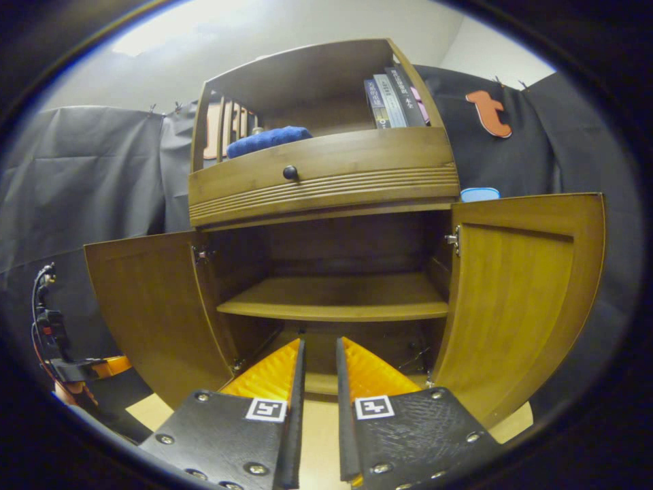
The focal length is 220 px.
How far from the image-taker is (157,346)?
10.31 inches

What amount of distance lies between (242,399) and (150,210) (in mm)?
942

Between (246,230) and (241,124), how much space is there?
1.755ft

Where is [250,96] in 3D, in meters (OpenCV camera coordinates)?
(-0.288, -0.664, 0.636)

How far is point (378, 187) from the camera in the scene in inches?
13.18

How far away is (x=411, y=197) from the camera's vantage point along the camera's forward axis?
0.321 metres

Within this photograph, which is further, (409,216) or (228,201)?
(409,216)

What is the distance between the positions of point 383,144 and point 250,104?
2.348ft

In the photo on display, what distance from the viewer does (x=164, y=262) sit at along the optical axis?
32.3 centimetres

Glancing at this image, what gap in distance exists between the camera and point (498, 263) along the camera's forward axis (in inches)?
7.58

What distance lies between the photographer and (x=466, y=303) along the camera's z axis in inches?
11.10

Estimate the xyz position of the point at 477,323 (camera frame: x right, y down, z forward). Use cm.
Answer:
(21.3, 12.2, 23.6)

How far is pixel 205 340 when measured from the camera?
39.0 cm

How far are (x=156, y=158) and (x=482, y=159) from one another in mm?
1374

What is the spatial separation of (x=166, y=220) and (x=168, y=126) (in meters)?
0.653

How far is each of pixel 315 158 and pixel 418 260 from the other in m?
0.477

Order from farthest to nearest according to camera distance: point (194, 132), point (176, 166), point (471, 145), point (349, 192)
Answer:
point (176, 166)
point (471, 145)
point (194, 132)
point (349, 192)

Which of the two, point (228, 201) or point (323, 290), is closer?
point (228, 201)

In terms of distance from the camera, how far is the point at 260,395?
0.072 metres

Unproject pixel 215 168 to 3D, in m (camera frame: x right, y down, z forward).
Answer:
(-0.240, -0.192, 0.412)

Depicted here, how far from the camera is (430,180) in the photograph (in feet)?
1.020

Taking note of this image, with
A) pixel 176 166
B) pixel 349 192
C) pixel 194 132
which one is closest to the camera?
pixel 349 192

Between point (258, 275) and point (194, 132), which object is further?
point (258, 275)
